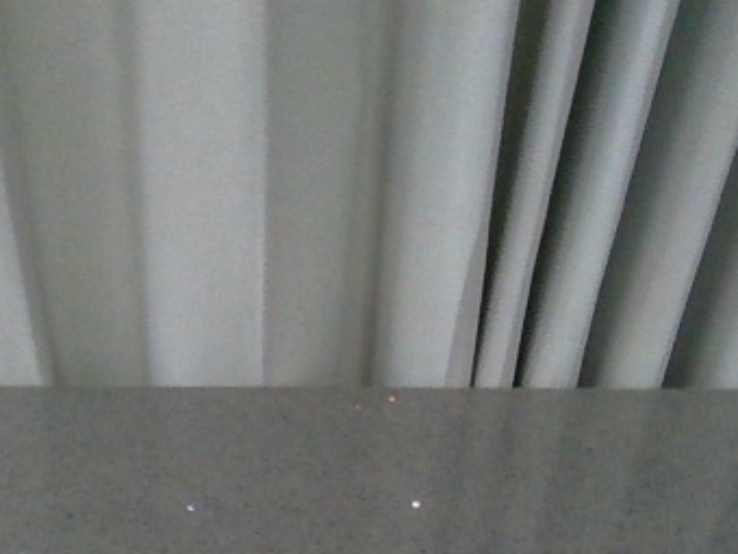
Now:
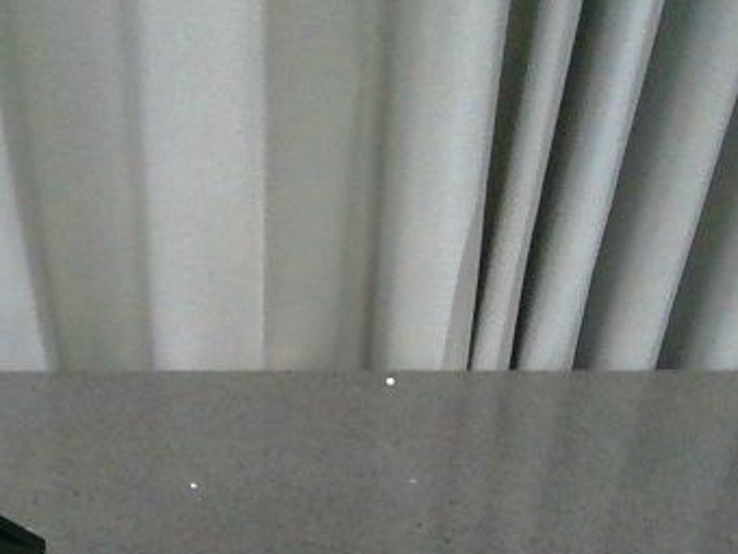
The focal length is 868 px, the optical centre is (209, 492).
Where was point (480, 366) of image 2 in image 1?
[484, 383]
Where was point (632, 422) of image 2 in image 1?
[639, 442]
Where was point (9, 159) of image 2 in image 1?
[3, 170]
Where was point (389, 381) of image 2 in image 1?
[391, 398]
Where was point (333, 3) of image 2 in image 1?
[336, 13]
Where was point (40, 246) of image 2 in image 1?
[34, 259]
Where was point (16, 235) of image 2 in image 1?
[10, 248]
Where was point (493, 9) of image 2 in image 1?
[501, 22]
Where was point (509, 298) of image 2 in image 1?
[513, 315]
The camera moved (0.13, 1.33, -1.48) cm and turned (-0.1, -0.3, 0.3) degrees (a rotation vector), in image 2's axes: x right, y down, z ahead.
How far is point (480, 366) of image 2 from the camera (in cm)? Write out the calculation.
In image 1: (484, 383)
Lens distortion: small
Without the rotation = (484, 383) rotated by (0.1, 0.3, -0.3) degrees = (488, 380)
Parallax in y = 380 - 366 = 14 px
Pixels from centre = 380 - 492 = -112 px
Depth = (focal length * move down - pixels from centre * move ahead) / parallax = (868 * 1.33 - (-112) * (-1.48)) / 14 = (1154.44 - 165.76) / 14 = 988.68 / 14 = 70.6 cm
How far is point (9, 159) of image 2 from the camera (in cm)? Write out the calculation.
In image 1: (3, 170)
Lens distortion: small
Without the rotation = (3, 170) rotated by (0.1, 0.3, -0.3) degrees = (6, 170)
Parallax in y = 170 - 159 = 11 px
Pixels from centre = 170 - 492 = -322 px
Depth = (focal length * move down - pixels from centre * move ahead) / parallax = (868 * 1.33 - (-322) * (-1.48)) / 11 = (1154.44 - 476.56) / 11 = 677.88 / 11 = 61.6 cm
